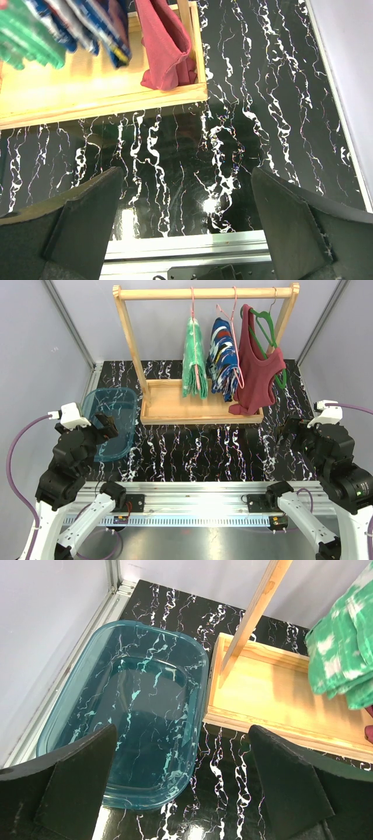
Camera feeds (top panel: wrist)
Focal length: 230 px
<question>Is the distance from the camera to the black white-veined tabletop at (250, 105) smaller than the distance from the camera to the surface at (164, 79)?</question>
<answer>no</answer>
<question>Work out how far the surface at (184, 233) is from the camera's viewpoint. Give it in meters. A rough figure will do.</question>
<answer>0.44 m</answer>
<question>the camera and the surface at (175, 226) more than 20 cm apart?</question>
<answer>yes</answer>
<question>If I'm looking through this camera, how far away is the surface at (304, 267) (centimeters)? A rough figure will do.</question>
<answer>8 cm</answer>
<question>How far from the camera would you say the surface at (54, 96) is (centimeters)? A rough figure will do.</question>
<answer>56 cm</answer>
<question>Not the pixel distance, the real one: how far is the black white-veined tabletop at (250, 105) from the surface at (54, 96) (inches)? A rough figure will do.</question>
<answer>19 in</answer>
